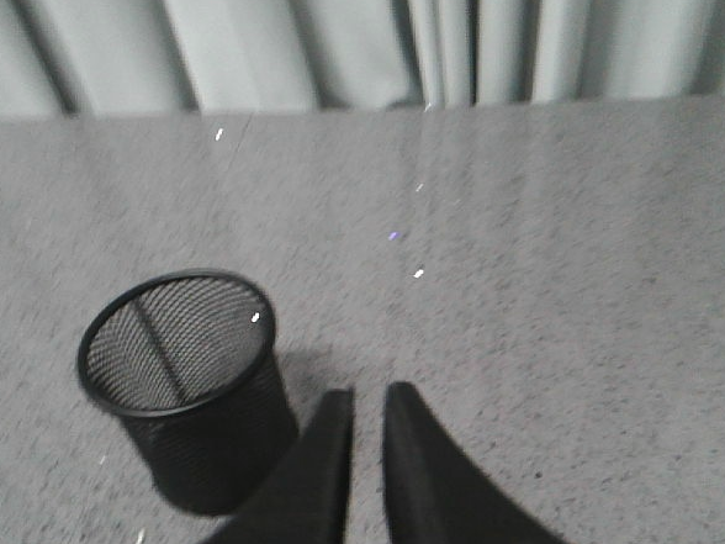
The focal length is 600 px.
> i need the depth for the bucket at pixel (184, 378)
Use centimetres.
Approximately 35.0 cm
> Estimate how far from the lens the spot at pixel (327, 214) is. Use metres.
Approximately 0.502 m
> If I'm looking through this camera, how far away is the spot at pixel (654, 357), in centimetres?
Approximately 36.6 cm
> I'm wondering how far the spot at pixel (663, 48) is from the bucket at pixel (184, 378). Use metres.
Approximately 0.558 m
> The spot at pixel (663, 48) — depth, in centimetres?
Approximately 60.6 cm
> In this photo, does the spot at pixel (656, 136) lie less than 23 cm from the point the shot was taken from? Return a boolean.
False
